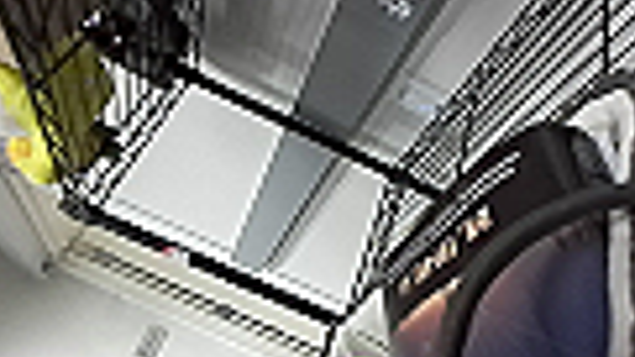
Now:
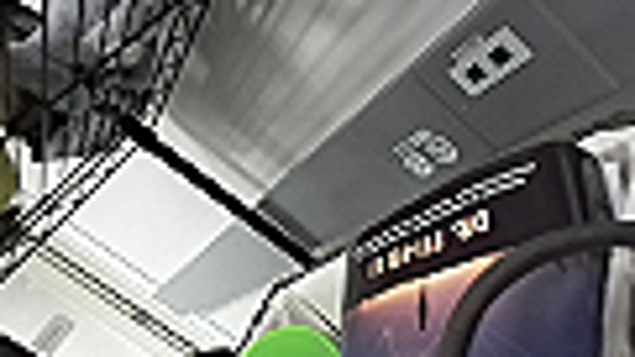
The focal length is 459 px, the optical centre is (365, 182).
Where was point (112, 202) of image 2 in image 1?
[177, 173]
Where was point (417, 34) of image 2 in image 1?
out of view
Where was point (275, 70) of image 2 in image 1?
out of view
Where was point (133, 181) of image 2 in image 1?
[190, 141]
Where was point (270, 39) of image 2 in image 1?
out of view
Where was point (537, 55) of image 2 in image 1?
out of view
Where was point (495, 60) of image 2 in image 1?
out of view
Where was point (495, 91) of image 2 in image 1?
out of view
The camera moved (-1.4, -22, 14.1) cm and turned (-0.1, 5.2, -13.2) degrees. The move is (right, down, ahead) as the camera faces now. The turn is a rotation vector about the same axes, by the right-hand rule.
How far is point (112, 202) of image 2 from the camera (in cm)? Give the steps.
Same point in image 1: (177, 173)
Lens distortion: small
Corrected for the turn = (177, 173) rotated by (0.1, -5.2, 13.2) degrees = (134, 122)
Parallax in y = 122 − 202 = -80 px
Pixels from centre = 122 − 182 = -60 px
Depth = (focal length × move down − pixels from centre × move ahead) / parallax = (459 × (-22) − (-60) × 14.1) / (-80) = (-10098 − (-846)) / (-80) = -9252 / (-80) = 115.7 cm
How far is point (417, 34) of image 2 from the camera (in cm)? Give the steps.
Same point in image 1: out of view, so can't triangulate
Depth by eye ≈ 45.2 cm
